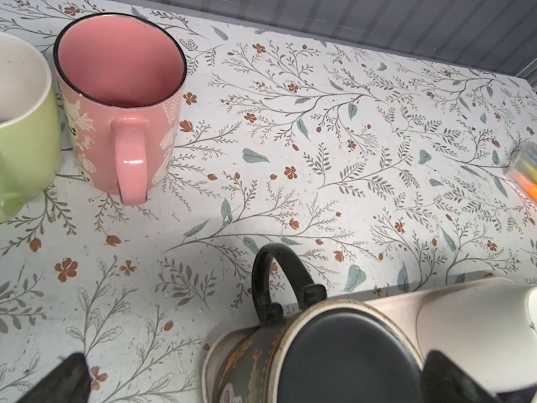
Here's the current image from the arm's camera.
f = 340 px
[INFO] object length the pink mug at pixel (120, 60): 0.133 meters
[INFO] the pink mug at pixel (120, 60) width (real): 0.080 meters
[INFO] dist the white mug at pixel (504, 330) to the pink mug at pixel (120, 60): 0.361 meters
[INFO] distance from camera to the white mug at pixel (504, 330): 0.252 meters
